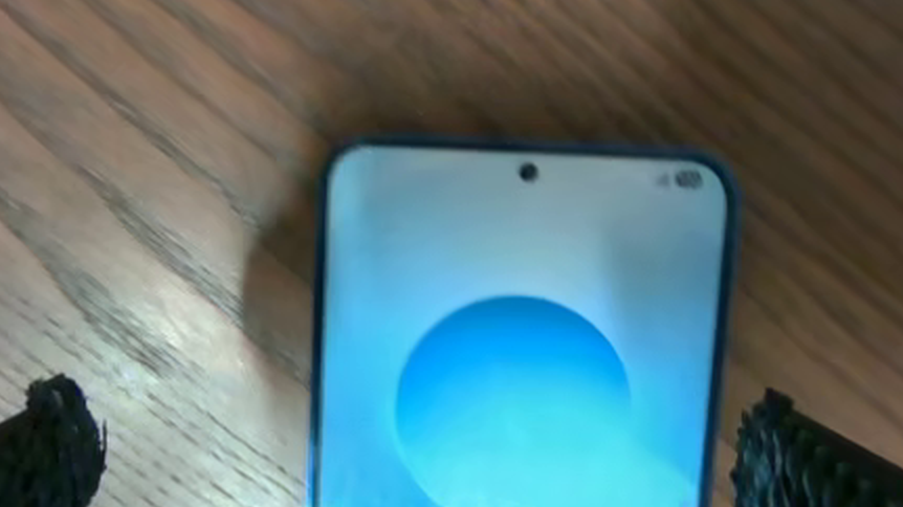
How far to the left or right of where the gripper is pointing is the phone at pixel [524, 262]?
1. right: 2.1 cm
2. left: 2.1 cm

1

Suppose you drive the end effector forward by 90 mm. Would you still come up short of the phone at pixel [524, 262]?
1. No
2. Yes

1

